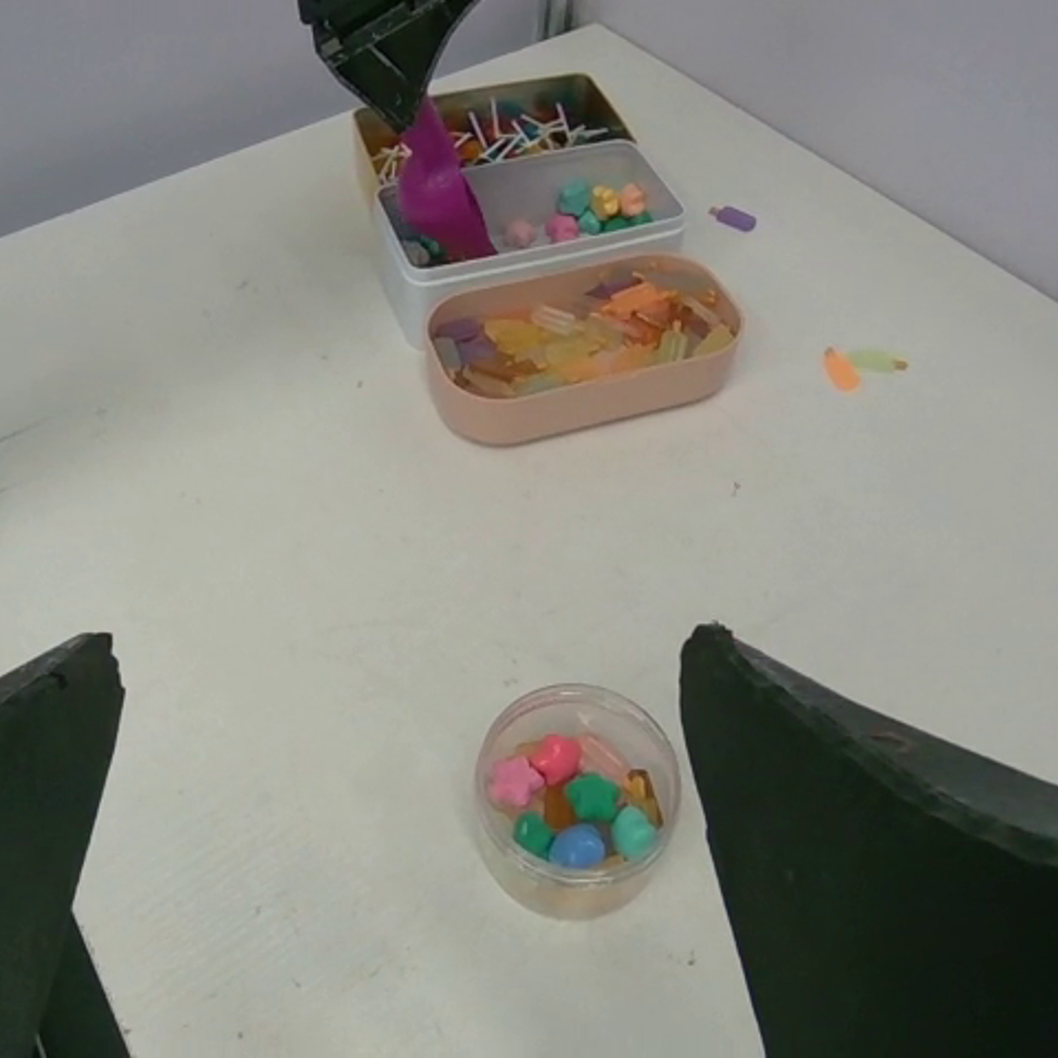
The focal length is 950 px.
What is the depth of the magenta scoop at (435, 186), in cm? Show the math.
Actual size ≈ 4.4 cm
Edges: (397, 203), (464, 175)
Apparent size = √((464 − 397)² + (203 − 175)²) = 73 px
Distance = focal length × actual size / apparent size = 950 × 4.4 / 73 = 57.3 cm
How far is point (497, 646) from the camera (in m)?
0.49
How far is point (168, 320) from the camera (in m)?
0.65
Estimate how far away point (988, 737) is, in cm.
44.9
